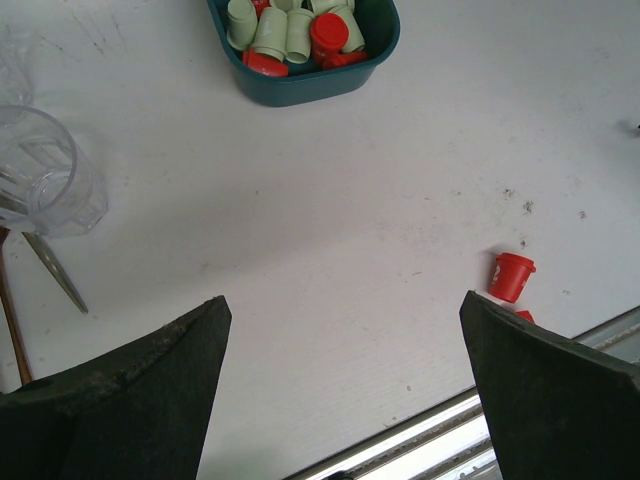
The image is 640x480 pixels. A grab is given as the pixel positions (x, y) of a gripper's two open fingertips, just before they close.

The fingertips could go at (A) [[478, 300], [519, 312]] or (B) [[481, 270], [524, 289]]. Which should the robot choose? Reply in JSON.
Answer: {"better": "B", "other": "slips"}

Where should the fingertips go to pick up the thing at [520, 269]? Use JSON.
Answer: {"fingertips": [[481, 276], [530, 286]]}

